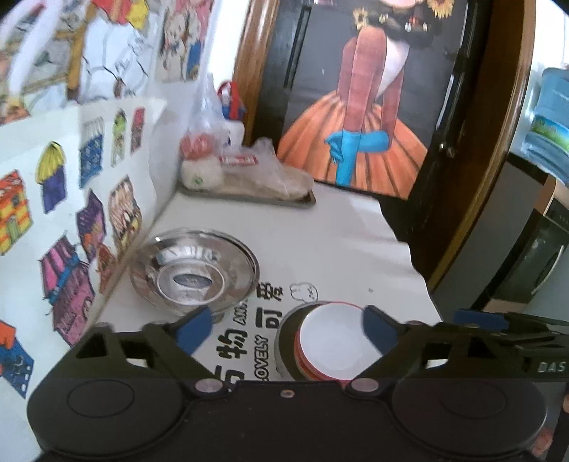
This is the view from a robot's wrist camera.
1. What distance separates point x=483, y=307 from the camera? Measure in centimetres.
73.0 cm
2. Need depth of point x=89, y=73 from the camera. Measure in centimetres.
14.9 cm
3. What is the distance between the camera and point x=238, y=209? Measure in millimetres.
517 mm
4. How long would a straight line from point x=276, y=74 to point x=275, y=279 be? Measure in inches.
28.5 in
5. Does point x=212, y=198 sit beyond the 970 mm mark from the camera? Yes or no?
No
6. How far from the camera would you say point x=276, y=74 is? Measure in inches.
29.8 in
